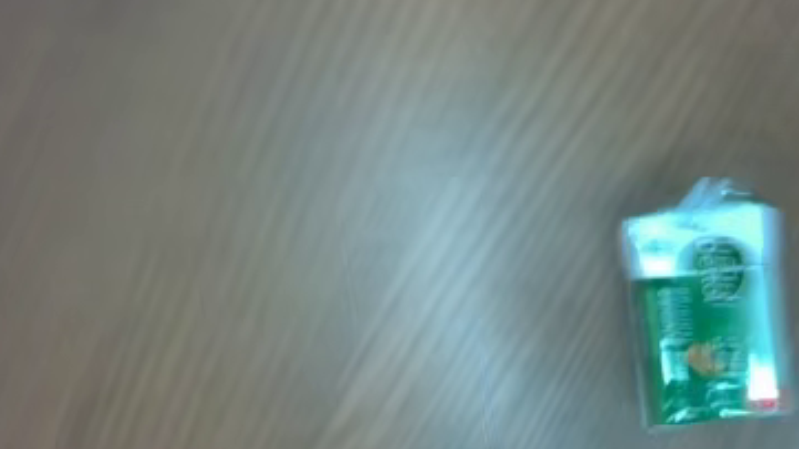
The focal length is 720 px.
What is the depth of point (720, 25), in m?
0.30
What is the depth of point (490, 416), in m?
0.33
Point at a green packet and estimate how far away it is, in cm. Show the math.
Position in the image: (698, 246)
Endpoints: (695, 187), (723, 418)
Size in pixels = √((723 - 695)² + (418 - 187)²) = 233 px
Actual size ≈ 9.8 cm
Depth = focal length × actual size / size in pixels = 720 × 9.8 / 233 = 30.3 cm
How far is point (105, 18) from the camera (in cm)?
33.8
